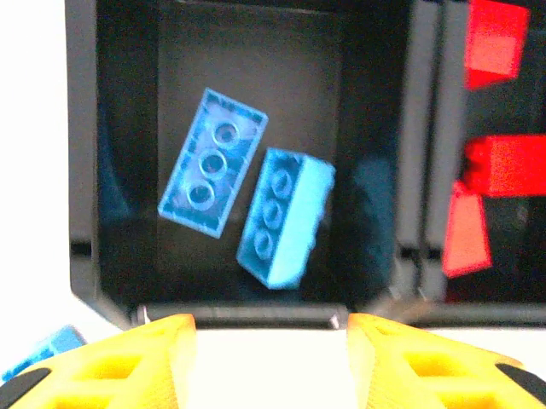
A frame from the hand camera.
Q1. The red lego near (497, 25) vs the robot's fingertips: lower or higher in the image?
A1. higher

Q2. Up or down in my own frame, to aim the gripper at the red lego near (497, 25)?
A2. up

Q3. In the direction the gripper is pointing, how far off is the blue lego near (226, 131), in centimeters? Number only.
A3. 9.5

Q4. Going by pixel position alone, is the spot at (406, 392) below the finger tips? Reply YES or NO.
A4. YES

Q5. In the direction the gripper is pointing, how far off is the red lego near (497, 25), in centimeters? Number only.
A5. 10.9

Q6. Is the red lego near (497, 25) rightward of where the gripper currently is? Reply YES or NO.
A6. YES

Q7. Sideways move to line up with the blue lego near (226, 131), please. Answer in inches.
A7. left 0.8

